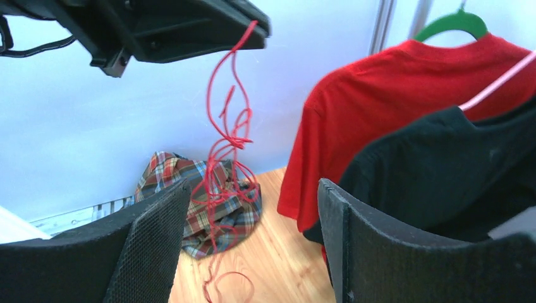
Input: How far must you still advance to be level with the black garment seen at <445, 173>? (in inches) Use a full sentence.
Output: Depth-wise, along the approach, the black garment seen at <445, 173> lies in front of the fingers by 5.3 inches.
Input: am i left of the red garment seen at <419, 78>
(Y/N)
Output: Y.
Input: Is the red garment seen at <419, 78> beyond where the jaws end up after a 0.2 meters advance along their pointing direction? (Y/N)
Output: Y.
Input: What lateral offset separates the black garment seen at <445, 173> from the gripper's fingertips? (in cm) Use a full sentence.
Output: Compared with the fingertips, the black garment seen at <445, 173> sits off to the side by 25.4 centimeters to the right.
